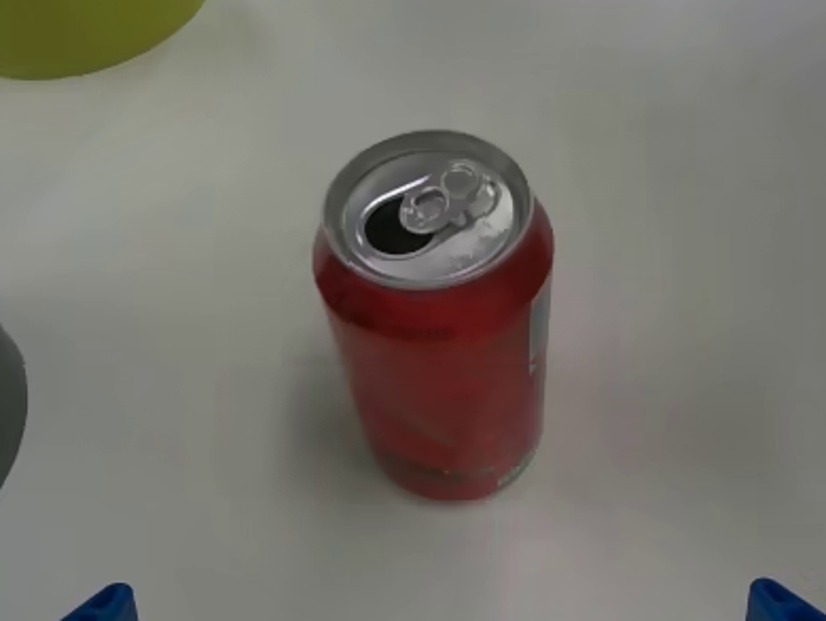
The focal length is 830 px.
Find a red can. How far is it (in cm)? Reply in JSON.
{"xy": [435, 282], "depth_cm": 20.6}
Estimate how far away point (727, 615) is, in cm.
27.8
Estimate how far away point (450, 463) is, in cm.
27.4
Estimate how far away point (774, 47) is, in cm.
43.2
